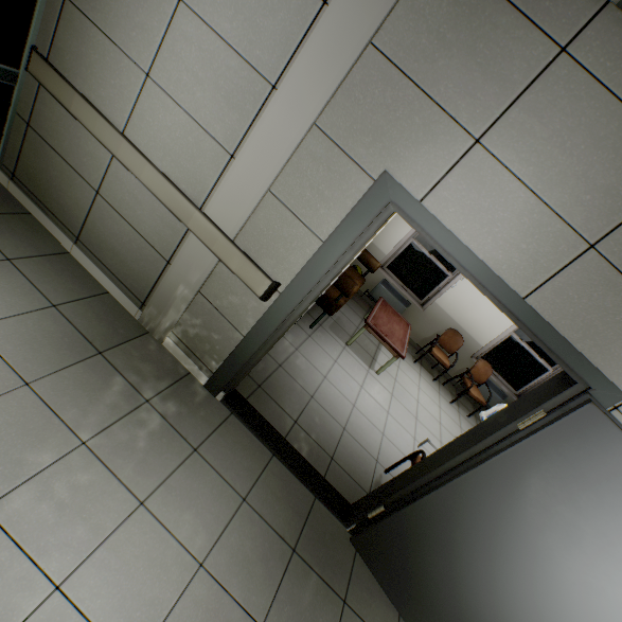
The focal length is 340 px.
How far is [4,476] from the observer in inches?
66.4

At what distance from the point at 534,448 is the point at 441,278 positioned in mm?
5266

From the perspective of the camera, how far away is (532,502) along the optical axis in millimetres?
2045

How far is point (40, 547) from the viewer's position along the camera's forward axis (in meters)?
1.59

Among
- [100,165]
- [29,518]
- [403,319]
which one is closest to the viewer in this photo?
[29,518]

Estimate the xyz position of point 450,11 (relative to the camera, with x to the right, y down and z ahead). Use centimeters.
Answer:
(70, -149, 172)

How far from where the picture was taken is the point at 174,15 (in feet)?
7.11

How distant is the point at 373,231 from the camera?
83.5 inches

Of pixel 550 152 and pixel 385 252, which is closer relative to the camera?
pixel 550 152

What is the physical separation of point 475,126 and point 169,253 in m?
2.22

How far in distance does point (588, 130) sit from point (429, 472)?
224 centimetres

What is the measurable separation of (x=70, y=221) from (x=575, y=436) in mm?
3986

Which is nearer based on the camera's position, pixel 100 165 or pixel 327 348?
pixel 100 165

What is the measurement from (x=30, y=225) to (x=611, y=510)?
15.0 feet

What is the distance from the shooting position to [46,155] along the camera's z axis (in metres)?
2.81

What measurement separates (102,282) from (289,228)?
5.99ft

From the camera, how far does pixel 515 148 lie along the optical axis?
1781 mm

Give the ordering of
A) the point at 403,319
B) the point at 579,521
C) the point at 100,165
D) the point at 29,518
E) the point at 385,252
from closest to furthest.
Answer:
1. the point at 29,518
2. the point at 579,521
3. the point at 100,165
4. the point at 403,319
5. the point at 385,252

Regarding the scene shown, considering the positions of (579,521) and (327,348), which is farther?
(327,348)

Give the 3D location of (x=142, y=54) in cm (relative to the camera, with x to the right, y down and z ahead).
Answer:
(-113, -172, 230)

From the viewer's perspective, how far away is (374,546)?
8.54ft

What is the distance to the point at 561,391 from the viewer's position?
2.02m

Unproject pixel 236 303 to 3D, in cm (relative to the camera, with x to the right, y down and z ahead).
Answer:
(-57, -5, 259)
